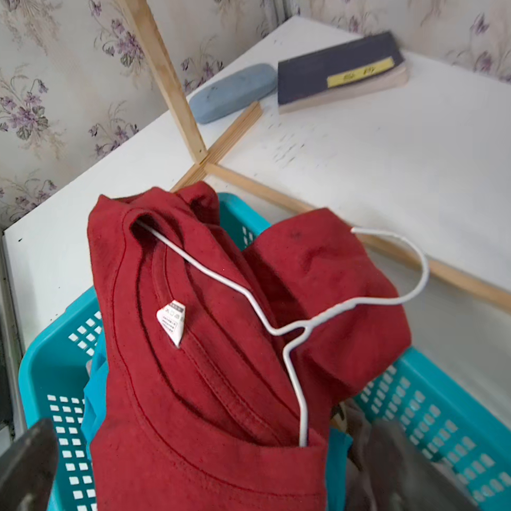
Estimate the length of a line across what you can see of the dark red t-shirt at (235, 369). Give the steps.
True size: about 18.1 cm
Endpoints: (109, 371), (386, 367)
Apparent size = sqrt((386 - 109)^2 + (371 - 367)^2) = 277 px
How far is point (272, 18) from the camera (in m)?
0.777
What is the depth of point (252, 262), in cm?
30.2
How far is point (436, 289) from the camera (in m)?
0.349
